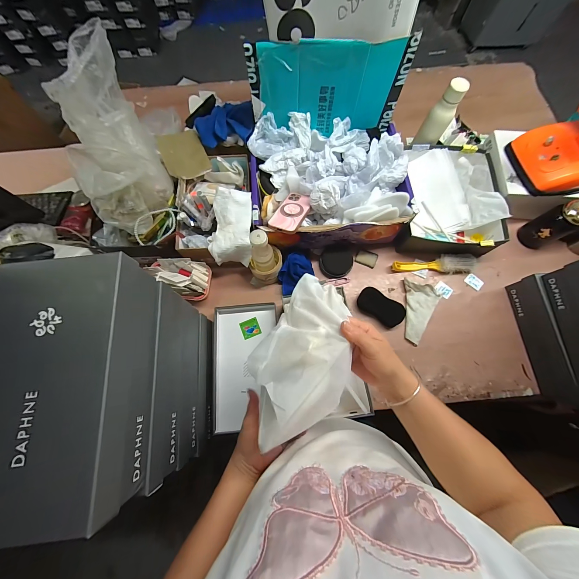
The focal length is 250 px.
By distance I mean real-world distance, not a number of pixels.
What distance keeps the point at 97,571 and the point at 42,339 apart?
56.18 inches

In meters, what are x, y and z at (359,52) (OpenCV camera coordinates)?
(0.144, -0.487, 0.505)

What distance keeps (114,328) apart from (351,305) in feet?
1.813

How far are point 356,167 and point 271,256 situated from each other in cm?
29.8

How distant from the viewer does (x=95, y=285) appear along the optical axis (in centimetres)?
30.7

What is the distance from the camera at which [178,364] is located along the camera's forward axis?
1.500 ft

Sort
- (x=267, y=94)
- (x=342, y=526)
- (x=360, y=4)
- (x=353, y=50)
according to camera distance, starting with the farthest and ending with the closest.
(x=267, y=94)
(x=353, y=50)
(x=360, y=4)
(x=342, y=526)

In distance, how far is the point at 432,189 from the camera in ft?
2.398

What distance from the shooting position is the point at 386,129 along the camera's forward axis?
680 millimetres

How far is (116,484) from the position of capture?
0.270 meters

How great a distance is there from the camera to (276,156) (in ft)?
2.060

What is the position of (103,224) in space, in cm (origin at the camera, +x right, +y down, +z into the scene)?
(-48.2, -16.8, 63.8)

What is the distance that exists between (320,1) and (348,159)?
10.59 inches

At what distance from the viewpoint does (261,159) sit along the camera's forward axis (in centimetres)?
65.7

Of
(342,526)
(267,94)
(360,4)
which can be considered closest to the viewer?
(342,526)

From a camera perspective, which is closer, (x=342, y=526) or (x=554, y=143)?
(x=342, y=526)

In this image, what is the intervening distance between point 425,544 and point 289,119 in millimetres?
787

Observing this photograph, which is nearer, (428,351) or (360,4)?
(360,4)

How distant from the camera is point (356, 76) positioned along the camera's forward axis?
0.543 m

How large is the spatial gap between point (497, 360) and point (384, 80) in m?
0.736

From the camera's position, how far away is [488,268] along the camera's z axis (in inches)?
27.71

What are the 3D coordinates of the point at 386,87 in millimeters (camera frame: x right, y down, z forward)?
(226, -473, 575)

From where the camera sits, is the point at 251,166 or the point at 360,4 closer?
the point at 360,4
